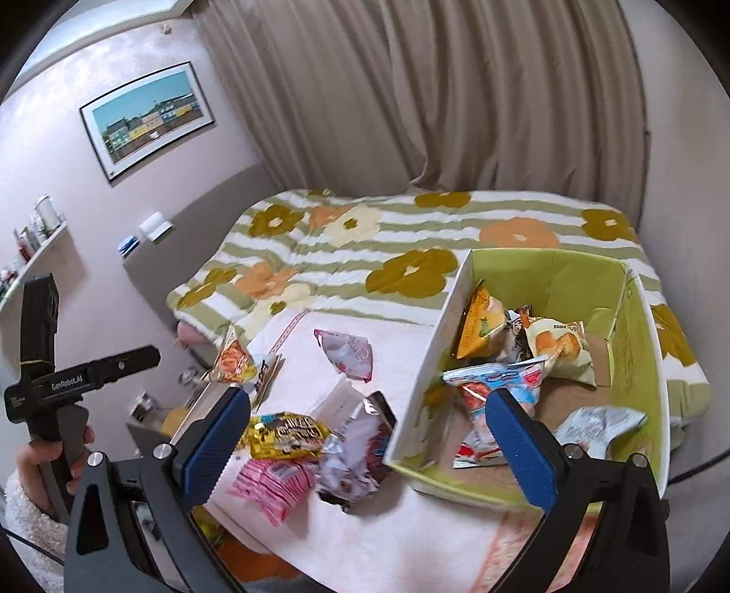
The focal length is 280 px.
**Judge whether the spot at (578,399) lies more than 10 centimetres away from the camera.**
yep

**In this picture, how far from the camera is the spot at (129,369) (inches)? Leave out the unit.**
6

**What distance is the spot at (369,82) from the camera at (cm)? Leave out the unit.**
100

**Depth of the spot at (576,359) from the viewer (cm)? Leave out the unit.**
26

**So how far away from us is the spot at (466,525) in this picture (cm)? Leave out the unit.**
22

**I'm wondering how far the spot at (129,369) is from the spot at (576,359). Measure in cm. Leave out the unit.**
44

